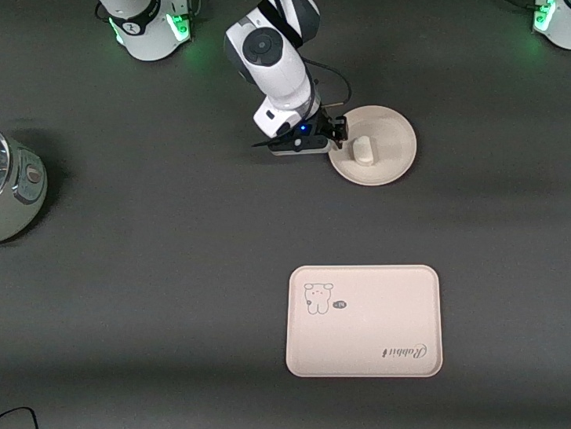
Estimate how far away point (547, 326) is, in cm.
100.5
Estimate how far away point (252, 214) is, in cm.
111.8
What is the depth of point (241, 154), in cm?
116.7
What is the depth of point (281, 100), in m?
0.887
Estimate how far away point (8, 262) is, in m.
1.107
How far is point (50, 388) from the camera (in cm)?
100.8
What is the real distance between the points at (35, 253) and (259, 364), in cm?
55.2
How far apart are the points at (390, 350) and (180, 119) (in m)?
0.713
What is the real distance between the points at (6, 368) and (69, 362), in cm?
12.9
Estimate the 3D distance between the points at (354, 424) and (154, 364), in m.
0.411
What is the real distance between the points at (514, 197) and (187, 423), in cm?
80.2
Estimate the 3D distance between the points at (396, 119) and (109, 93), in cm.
69.8
